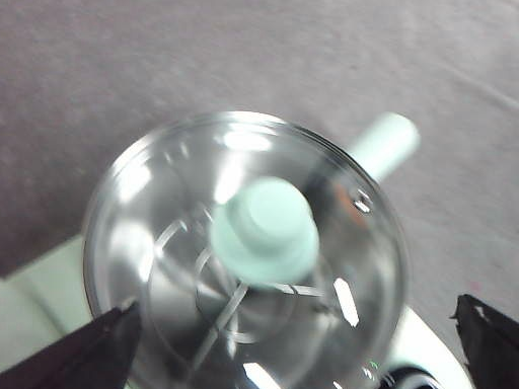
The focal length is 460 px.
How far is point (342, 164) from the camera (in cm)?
26.0
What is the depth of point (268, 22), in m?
0.503
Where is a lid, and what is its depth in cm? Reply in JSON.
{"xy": [254, 243], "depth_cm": 19.2}
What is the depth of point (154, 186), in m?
0.244
